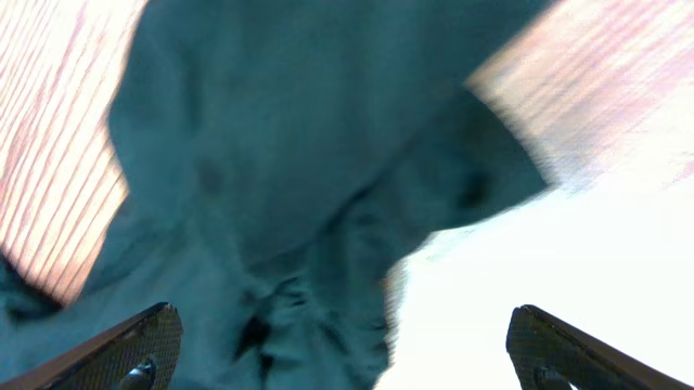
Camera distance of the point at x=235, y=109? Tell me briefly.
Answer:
It's 194 millimeters away.
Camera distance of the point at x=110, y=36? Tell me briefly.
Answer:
It's 203 millimeters away.
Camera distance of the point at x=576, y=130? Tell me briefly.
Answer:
It's 163 millimeters away.
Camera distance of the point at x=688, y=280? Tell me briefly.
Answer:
It's 170 millimeters away.
